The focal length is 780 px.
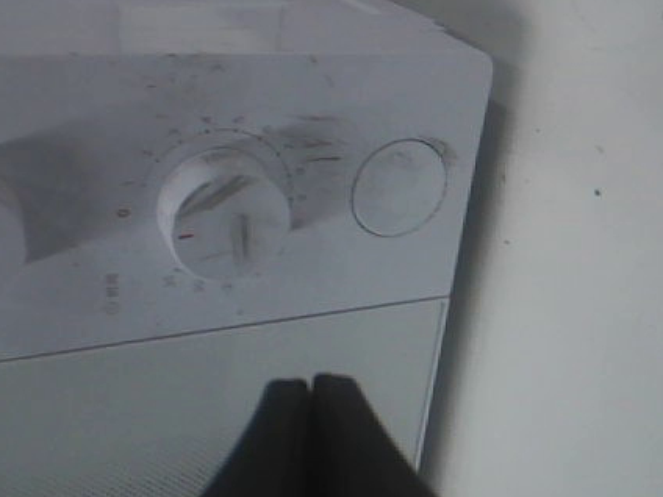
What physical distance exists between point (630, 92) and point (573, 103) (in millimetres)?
24

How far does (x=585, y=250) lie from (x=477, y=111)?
0.186 feet

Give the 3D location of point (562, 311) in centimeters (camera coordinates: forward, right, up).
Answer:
(26.3, 7.6, -2.1)

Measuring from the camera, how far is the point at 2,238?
199mm

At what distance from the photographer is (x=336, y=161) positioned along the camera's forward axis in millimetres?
246

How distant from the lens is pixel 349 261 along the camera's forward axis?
0.27 metres

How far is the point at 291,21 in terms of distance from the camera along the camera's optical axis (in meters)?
0.27

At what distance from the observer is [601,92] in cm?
23.8

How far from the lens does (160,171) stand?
22.5cm

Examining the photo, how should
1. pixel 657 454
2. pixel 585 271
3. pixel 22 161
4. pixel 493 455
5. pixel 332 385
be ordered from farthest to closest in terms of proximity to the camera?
pixel 493 455 → pixel 585 271 → pixel 657 454 → pixel 22 161 → pixel 332 385

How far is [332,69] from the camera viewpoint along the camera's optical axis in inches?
9.16

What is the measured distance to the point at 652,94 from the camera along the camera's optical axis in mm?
220

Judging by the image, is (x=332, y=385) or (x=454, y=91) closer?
(x=332, y=385)

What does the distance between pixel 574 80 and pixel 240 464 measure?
0.20 meters

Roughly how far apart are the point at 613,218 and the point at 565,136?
3.3 cm

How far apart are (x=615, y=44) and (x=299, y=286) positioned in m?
0.12

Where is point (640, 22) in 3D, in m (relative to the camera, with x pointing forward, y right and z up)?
(0.222, 0.086, 0.063)

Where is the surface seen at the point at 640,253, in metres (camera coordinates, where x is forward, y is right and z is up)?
(0.229, 0.089, -0.001)

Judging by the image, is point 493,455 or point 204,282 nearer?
point 204,282

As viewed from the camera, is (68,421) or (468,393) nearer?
(68,421)

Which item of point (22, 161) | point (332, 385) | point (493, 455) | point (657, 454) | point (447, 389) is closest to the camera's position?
point (332, 385)

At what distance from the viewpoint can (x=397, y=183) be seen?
25.9 cm

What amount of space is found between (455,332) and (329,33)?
0.14m
